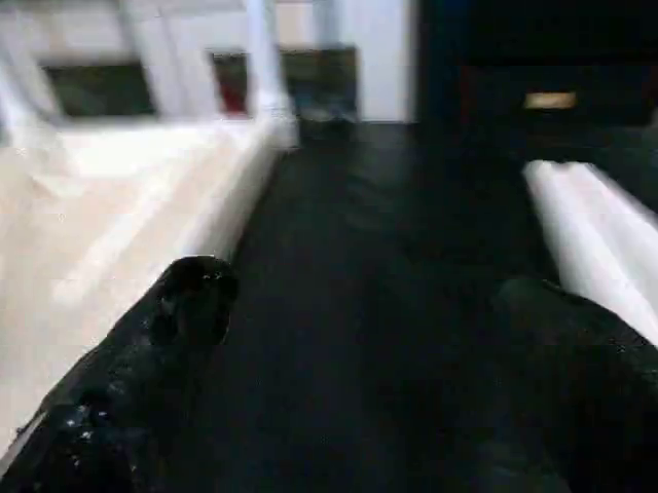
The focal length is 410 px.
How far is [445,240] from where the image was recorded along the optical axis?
325 millimetres

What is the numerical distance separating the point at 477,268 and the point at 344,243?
0.104 m

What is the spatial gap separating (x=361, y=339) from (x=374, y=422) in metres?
0.055

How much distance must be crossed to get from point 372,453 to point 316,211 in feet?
0.814

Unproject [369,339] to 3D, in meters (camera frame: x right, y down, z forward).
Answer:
(0.024, 0.053, 0.237)

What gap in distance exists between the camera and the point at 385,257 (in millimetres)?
311

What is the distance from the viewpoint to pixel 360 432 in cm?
18.7

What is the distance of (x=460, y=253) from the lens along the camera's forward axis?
30.9cm

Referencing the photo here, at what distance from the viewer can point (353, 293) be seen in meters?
0.276

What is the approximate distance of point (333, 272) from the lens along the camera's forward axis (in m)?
0.298

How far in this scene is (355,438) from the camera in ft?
0.606

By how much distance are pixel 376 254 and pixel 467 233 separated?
7.9cm

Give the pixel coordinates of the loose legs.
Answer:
[596,226]

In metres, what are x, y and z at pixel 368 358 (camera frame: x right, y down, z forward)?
(0.022, 0.061, 0.225)

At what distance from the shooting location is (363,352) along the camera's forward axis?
0.229m
